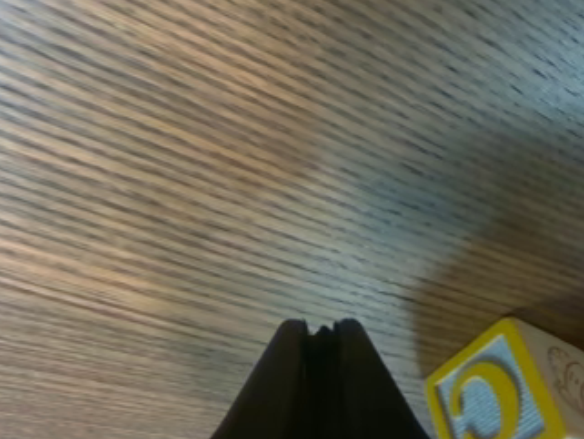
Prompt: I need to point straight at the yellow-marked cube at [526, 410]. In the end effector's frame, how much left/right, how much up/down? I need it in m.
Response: 0.040 to the right, 0.027 down

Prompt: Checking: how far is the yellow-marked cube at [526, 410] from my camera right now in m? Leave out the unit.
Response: 0.116

